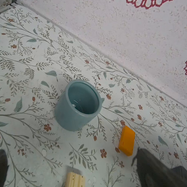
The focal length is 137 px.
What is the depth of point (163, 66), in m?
0.529
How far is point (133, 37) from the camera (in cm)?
49.9
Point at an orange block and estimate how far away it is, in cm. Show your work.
Pixel: (126, 141)
Edges: (124, 153), (129, 127)
Apparent span = √((129 − 124)² + (153 − 127)²) = 26 px
Actual span ≈ 5.8 cm
Distance = focal length × actual span / apparent span = 137 × 5.8 / 26 = 30.6 cm
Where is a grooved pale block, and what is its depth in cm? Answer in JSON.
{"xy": [75, 185], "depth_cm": 21.7}
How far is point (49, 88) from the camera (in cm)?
32.4
